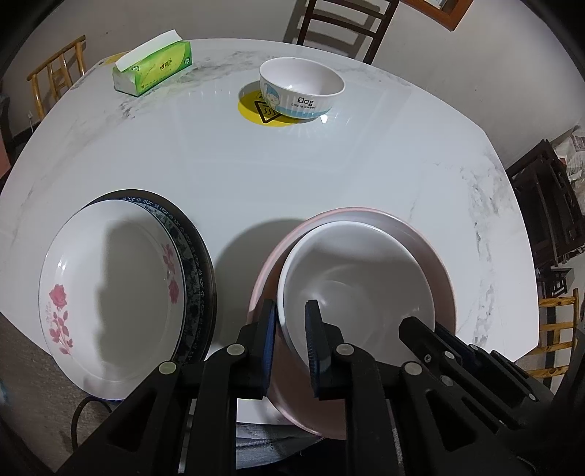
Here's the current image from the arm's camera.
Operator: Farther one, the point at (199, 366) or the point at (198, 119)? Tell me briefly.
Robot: It would be the point at (198, 119).
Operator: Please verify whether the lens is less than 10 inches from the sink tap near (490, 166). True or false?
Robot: This image doesn't seem to have a sink tap in it.
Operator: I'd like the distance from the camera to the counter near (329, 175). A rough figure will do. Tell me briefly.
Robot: Approximately 10 inches.
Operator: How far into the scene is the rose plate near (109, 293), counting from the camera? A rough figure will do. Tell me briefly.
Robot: 6 inches from the camera.
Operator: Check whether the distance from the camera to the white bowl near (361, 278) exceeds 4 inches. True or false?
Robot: True
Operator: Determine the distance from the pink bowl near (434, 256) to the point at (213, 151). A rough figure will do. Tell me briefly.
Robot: approx 10 inches
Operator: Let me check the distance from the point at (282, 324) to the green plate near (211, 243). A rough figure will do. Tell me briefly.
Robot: I don't see a green plate.
